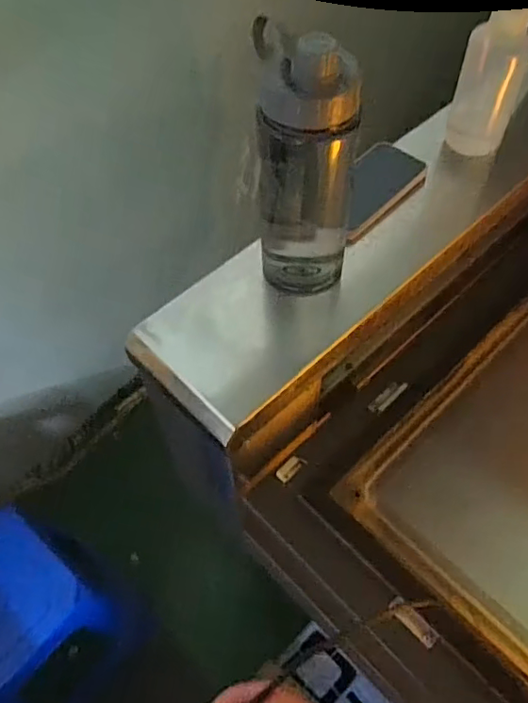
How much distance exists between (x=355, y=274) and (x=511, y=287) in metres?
0.212

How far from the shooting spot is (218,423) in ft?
1.733

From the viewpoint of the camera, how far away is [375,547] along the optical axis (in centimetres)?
56.8

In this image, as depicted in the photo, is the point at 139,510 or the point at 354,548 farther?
the point at 139,510

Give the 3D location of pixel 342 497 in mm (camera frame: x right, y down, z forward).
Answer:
(84, 155, 596)

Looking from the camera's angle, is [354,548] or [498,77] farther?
[498,77]

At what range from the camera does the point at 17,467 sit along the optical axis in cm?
147.5

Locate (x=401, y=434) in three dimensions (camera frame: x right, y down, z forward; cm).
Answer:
(15.5, 9.4, 63.4)

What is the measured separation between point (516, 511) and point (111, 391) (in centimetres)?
106.5

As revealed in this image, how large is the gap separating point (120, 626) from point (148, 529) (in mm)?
267

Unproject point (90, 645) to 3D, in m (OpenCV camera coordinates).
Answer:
(-0.469, 0.796, 1.524)

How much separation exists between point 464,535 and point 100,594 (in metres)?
1.062

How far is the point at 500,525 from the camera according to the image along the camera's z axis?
931mm

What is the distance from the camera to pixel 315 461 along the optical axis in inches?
24.93

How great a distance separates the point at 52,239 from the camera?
1333 millimetres

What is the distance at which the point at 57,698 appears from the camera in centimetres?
146.4

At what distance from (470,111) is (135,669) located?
153.1cm

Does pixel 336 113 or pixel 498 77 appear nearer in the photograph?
pixel 336 113

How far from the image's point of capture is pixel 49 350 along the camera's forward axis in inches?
55.84

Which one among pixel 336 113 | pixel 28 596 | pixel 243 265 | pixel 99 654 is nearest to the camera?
pixel 336 113

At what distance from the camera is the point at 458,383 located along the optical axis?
0.666 meters

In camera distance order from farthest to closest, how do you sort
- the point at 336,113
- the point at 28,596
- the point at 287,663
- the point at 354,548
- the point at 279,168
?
the point at 287,663
the point at 28,596
the point at 354,548
the point at 279,168
the point at 336,113

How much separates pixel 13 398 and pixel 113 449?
1.012ft
